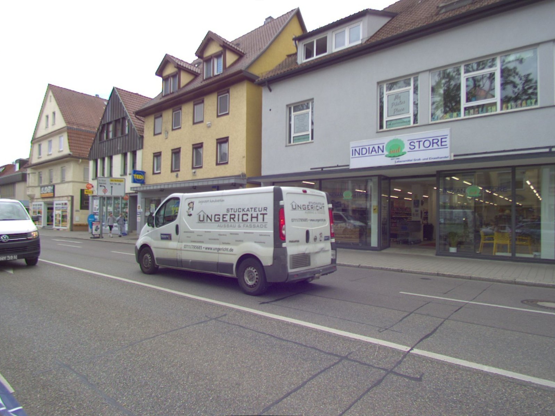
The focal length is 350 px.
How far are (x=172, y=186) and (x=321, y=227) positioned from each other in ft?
56.2

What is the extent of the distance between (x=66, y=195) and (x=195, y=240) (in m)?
32.3

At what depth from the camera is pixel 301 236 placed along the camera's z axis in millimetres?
5506

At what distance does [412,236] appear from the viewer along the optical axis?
60.8 feet

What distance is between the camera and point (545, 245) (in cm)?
1095

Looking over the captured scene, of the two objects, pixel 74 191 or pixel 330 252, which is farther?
pixel 74 191

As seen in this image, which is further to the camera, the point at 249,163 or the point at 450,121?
the point at 249,163

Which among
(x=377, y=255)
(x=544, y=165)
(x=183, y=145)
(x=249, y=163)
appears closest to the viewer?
(x=377, y=255)

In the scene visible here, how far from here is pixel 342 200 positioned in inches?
223

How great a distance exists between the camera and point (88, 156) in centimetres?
3008

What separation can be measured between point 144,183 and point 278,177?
43.3 ft

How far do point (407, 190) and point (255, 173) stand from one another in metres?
9.92

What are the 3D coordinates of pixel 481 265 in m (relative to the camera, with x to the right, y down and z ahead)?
(5.90, 1.61, 10.31)

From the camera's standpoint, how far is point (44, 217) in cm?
3733

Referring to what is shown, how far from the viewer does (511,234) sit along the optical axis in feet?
38.3

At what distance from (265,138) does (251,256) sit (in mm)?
12059

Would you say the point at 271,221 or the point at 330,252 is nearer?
the point at 330,252

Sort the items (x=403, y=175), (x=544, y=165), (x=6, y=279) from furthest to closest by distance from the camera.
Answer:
(x=403, y=175), (x=544, y=165), (x=6, y=279)

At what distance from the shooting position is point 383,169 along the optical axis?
12.5 m

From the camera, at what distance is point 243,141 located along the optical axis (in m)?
18.4

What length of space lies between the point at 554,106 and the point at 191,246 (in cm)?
1112

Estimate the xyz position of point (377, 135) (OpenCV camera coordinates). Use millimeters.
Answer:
(3936, -2797, 13806)

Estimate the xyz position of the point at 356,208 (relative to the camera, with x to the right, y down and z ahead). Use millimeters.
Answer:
(1361, 16, 6033)
